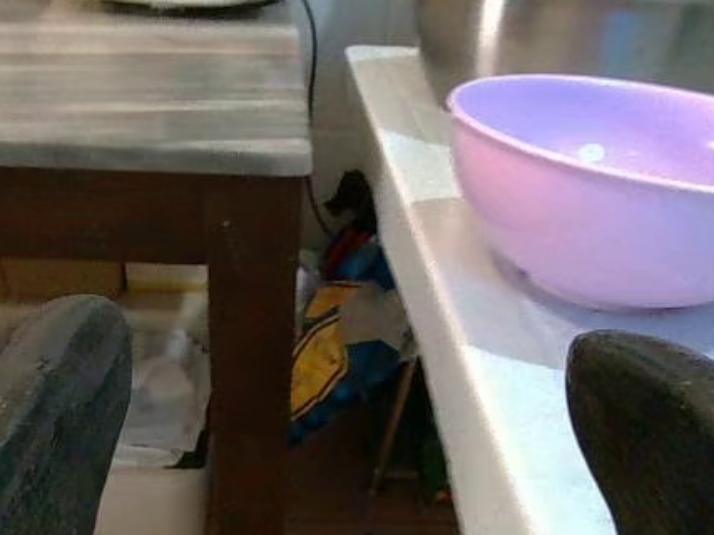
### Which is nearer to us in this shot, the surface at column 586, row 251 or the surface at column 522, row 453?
The surface at column 522, row 453.

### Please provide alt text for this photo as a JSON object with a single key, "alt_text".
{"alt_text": "A view between two dark gripper fingers of a pale counter on the right, a wooden-framed table on the left, and assorted items stored in the gap between them."}

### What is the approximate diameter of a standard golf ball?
Approximately 43 millimetres

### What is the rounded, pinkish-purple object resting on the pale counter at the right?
A bowl

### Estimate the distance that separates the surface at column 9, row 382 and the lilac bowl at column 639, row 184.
Approximately 18.3 cm.

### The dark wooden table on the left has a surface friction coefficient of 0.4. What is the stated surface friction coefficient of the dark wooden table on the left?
The stated surface friction coefficient of the table is 0.4.

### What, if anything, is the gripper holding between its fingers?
Nothing

